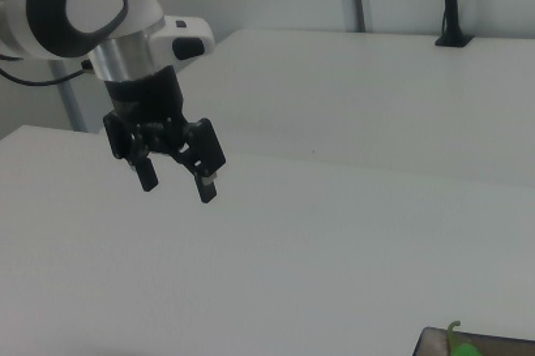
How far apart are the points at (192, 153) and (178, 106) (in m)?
0.057
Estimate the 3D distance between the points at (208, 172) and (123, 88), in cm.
12.9
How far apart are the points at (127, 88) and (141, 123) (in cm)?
4.2
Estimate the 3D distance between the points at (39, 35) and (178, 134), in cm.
20.9
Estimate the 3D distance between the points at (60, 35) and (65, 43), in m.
0.010
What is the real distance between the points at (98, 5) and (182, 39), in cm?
11.4
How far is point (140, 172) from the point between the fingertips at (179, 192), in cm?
5.2
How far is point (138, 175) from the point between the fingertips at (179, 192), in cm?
5.4
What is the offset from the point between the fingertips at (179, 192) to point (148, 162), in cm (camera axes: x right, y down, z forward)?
-4.0, -3.7, 0.7
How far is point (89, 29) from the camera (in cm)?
72.7
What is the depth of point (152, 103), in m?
0.852
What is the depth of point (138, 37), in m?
0.808
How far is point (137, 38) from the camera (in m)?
0.808
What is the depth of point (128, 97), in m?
0.845
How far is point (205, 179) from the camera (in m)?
0.908
